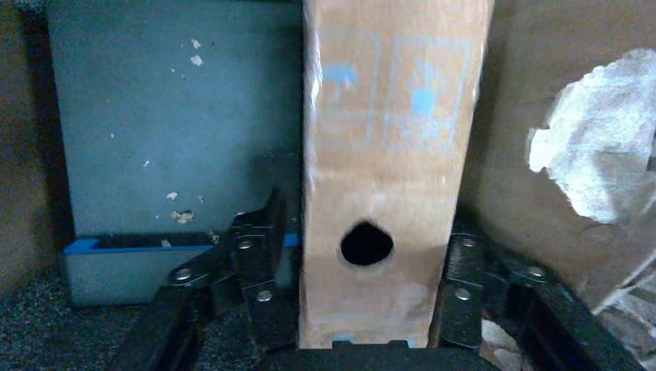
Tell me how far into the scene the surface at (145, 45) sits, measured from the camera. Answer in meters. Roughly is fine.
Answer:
0.18
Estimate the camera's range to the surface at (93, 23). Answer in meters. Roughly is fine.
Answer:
0.17
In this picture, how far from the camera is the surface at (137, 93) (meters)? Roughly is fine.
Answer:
0.18
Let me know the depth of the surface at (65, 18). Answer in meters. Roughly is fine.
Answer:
0.17
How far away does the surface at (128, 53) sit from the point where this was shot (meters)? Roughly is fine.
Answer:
0.18
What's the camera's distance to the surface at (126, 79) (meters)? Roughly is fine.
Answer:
0.18
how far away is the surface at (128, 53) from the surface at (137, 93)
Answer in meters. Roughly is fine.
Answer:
0.02
